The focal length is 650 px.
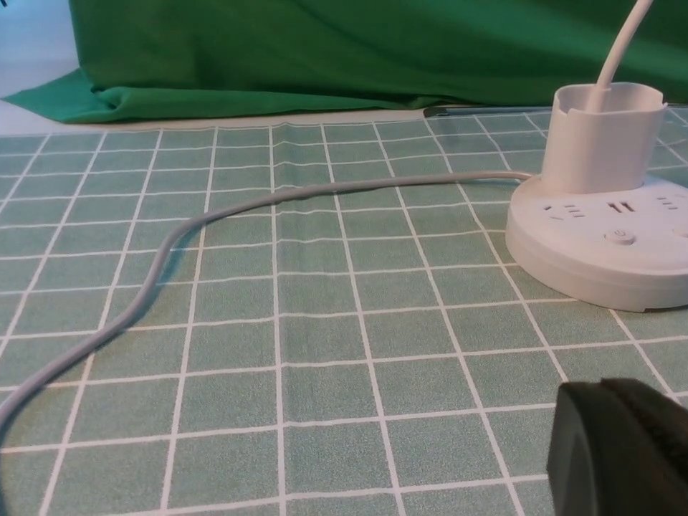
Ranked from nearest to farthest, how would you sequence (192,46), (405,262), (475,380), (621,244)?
(475,380)
(621,244)
(405,262)
(192,46)

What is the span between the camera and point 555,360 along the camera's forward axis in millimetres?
336

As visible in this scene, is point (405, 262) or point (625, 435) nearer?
point (625, 435)

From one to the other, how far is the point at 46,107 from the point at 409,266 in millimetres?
414

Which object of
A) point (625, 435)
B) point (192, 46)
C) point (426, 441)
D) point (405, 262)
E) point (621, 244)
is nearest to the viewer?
point (625, 435)

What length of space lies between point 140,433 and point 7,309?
0.438 ft

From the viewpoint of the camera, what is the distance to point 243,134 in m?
0.58

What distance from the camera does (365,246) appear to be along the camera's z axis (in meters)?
0.43

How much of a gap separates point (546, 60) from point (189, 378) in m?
0.45

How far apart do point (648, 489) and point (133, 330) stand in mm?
312

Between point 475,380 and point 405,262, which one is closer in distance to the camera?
point 475,380

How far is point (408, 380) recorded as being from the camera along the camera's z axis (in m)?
0.32

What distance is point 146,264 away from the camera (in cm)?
41.0

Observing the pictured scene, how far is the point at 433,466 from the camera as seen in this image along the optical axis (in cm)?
28.2

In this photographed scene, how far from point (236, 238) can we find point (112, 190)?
123 mm

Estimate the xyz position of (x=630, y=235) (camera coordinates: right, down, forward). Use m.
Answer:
(0.166, -0.013, 0.374)

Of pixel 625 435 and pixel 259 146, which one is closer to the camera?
pixel 625 435

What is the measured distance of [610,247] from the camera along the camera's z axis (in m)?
0.37

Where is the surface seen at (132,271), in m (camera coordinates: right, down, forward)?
(-0.131, 0.008, 0.403)

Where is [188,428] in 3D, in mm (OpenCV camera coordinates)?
(-72, 79, 299)

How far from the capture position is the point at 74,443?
0.29m

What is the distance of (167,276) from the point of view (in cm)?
39.8

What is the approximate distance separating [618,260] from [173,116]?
417mm
